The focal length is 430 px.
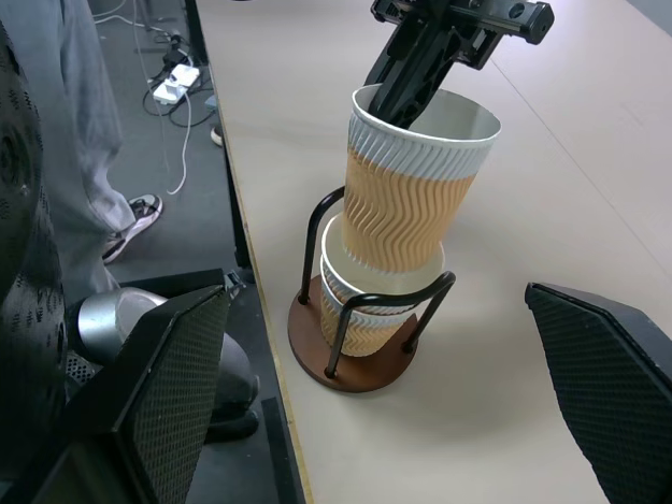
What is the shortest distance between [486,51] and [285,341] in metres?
0.239

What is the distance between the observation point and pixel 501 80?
0.586 meters

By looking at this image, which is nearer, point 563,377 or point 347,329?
point 563,377

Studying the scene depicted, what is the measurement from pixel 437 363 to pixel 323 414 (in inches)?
3.92

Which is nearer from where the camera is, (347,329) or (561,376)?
(561,376)

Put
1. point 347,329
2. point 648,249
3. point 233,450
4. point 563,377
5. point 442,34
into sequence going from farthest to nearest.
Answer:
point 233,450
point 648,249
point 347,329
point 442,34
point 563,377

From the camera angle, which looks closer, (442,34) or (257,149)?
(442,34)

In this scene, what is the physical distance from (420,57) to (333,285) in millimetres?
131

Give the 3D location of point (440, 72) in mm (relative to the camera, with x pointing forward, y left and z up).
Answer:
(211, -52, 89)

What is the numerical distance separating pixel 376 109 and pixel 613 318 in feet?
0.539

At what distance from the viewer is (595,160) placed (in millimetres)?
512

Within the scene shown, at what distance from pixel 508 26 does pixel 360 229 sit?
0.374 feet

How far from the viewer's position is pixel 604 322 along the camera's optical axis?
0.247 feet

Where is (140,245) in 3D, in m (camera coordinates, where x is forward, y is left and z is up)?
(1.239, 0.574, 0.019)

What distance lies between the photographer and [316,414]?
0.307 metres

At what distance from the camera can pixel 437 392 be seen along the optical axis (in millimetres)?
327

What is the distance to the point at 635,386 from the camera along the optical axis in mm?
67

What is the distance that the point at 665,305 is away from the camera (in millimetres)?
401

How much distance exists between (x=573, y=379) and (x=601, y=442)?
0.041 ft

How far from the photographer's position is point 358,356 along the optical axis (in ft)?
1.046

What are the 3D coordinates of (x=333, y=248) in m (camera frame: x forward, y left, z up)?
(0.252, 0.001, 0.002)

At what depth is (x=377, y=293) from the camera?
0.737 feet

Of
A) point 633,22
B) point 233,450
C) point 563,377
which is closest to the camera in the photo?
point 563,377
